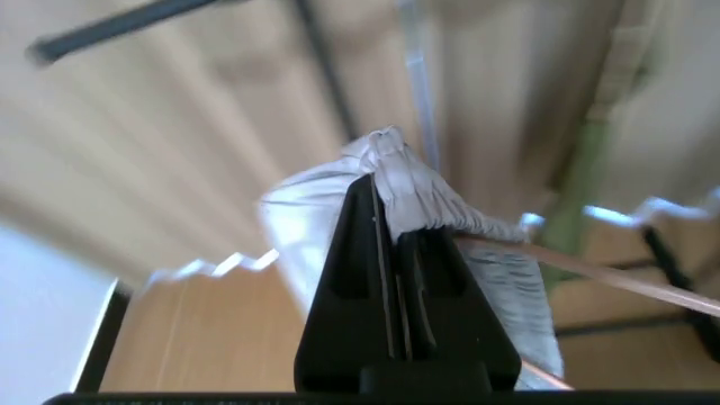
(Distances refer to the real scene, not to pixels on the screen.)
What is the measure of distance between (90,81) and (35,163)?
0.362 meters

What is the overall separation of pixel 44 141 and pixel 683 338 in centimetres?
170.1

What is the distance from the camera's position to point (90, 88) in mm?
699

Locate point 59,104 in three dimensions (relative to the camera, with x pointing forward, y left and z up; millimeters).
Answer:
(728, 597, 199)

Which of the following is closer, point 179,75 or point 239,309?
point 179,75

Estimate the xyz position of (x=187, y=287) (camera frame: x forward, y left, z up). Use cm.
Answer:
(157.6, 73.1, -36.5)

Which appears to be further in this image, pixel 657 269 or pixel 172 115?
pixel 657 269

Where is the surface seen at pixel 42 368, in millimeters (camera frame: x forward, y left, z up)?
(1169, 1012, -533)

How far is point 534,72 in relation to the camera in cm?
69.5

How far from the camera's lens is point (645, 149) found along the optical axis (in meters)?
0.823

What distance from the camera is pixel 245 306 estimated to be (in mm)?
1452

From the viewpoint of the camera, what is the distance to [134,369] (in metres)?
1.446

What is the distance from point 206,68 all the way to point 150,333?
1.293 meters

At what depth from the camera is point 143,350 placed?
4.837 ft

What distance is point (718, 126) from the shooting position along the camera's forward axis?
766 millimetres

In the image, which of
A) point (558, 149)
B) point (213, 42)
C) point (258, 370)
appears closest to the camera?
point (213, 42)

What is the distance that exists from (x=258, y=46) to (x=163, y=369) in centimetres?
134.3

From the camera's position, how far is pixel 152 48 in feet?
2.062

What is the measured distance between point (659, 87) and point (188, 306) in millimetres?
1660

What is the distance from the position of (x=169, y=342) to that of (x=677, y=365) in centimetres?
169.8

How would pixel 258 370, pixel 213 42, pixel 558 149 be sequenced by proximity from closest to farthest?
pixel 213 42 < pixel 558 149 < pixel 258 370

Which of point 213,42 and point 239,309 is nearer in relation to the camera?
point 213,42

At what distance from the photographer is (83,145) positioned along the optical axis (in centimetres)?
82.9
